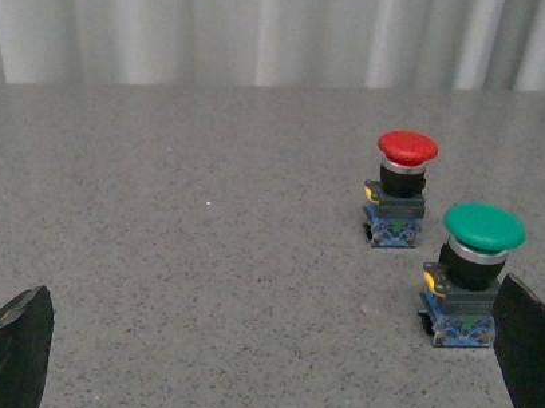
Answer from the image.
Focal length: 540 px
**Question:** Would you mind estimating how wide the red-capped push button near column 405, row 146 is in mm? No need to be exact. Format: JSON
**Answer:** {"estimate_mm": 36}

